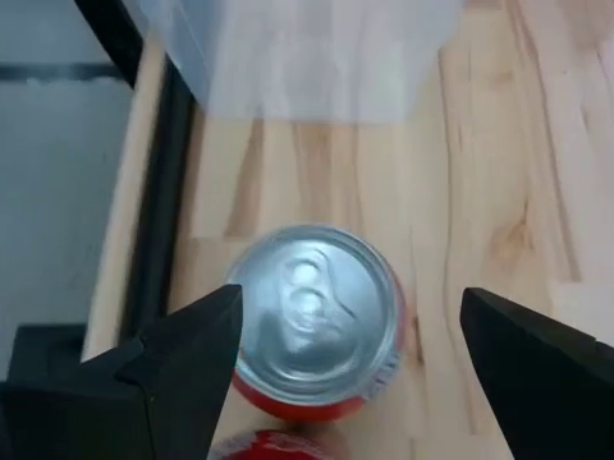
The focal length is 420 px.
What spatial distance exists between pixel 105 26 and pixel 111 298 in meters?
0.228

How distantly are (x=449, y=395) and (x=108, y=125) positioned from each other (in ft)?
4.306

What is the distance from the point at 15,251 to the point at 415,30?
50.15 inches

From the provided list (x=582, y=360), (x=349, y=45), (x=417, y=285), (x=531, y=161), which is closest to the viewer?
(x=582, y=360)

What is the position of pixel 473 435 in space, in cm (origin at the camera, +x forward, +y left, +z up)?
(21.8, -9.0, -11.0)

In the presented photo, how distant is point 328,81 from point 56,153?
49.36 inches

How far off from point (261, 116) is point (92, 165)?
1.114m

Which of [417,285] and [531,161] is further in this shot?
[531,161]

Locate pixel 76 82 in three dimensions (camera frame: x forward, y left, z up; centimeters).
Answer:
(132.4, 73.2, 46.9)

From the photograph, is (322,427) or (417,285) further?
(417,285)

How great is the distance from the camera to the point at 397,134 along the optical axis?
28.2 centimetres

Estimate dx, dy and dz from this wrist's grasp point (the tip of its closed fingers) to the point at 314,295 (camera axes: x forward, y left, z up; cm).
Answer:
(1.5, 1.1, 0.0)

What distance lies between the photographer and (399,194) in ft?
0.875

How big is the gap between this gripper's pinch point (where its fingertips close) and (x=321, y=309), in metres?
0.016

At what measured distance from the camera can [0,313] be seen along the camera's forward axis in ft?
3.556

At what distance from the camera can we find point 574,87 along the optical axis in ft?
0.951

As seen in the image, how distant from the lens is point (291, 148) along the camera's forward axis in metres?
0.280

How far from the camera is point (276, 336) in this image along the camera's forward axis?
12.0 cm

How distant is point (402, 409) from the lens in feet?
0.733

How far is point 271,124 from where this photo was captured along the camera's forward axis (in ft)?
0.945

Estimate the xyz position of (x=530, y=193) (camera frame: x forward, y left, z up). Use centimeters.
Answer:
(26.4, -14.5, 2.4)

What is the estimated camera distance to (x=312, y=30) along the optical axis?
210 millimetres

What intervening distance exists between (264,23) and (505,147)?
0.177m

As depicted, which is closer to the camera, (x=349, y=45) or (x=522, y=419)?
(x=522, y=419)

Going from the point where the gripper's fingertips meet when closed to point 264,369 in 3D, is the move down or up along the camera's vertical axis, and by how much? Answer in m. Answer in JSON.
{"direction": "down", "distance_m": 0.020}

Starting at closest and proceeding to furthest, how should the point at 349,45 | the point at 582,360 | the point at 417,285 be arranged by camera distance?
the point at 582,360 → the point at 349,45 → the point at 417,285

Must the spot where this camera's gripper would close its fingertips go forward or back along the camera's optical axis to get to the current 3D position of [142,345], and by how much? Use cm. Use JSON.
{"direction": "back", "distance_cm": 3.8}
